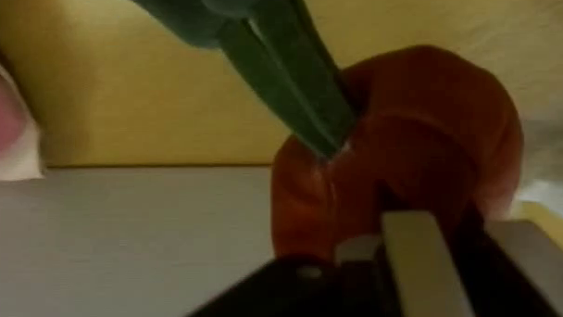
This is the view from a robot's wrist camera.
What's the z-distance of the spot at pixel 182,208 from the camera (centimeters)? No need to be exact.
43 cm.

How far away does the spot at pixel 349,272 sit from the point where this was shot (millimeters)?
127 mm.

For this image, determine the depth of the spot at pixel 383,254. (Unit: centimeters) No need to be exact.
13 cm.

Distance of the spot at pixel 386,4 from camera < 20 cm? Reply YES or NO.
NO.

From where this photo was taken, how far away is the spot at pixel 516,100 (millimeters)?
383 mm.

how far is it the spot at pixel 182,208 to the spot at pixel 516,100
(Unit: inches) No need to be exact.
8 in.

